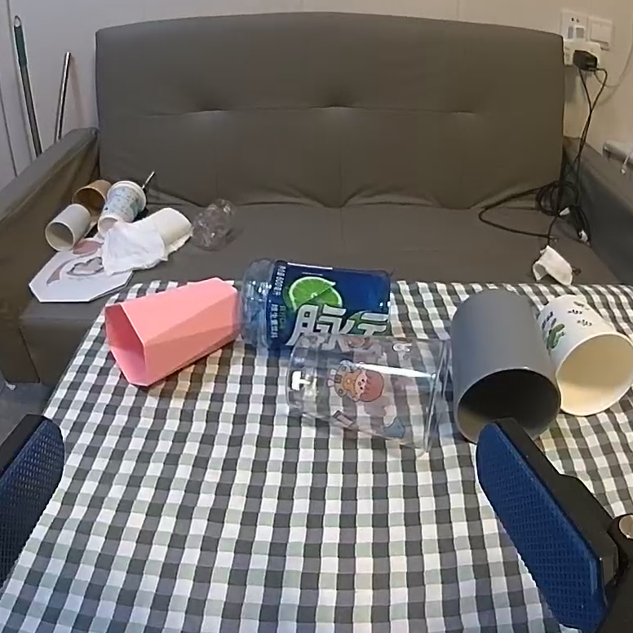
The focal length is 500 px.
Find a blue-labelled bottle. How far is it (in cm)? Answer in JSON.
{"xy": [285, 298], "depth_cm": 35.1}
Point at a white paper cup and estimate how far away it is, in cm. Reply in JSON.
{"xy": [594, 358], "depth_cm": 29.9}
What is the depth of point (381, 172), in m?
1.103
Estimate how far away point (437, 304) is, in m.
0.434
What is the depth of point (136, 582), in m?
0.222
